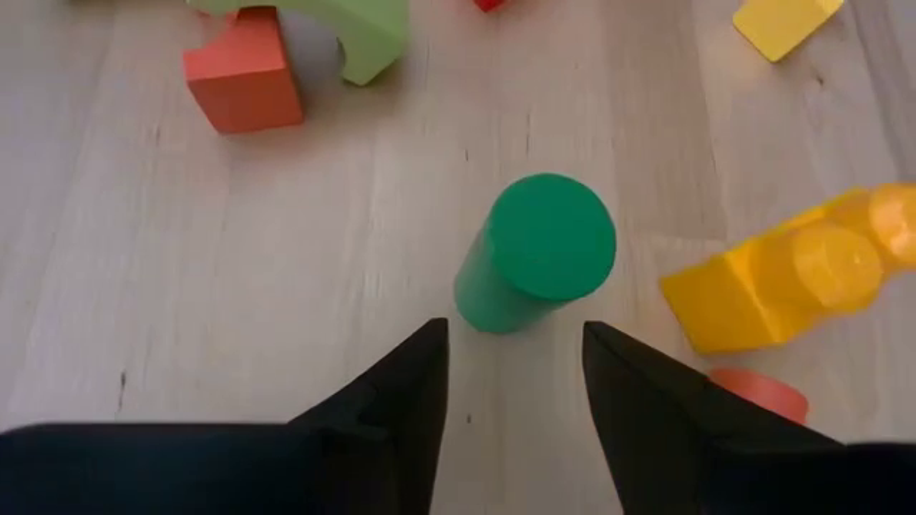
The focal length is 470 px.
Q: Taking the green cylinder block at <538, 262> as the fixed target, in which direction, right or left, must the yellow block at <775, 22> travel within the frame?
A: left
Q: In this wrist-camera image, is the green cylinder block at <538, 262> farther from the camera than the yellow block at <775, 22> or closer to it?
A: closer
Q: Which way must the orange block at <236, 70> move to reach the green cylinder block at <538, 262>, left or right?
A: right
